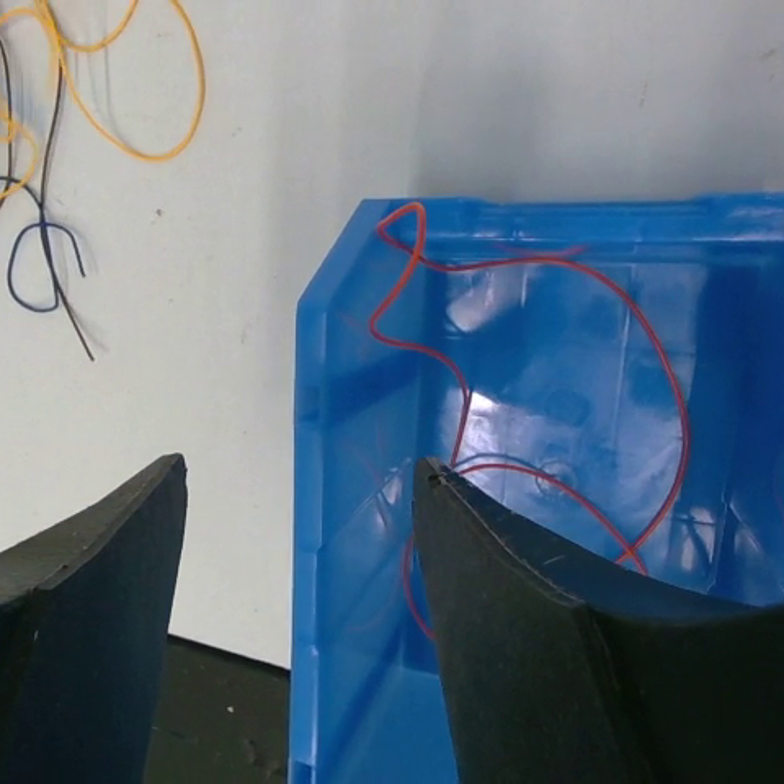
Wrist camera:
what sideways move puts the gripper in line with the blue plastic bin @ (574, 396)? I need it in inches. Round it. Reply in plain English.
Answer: Relative to the jaws, the side-to-side position of the blue plastic bin @ (574, 396) is 5 inches to the right.
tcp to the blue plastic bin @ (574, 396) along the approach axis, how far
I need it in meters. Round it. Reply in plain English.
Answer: In the pointing direction, the distance still to close between the jaws and the blue plastic bin @ (574, 396) is 0.09 meters.
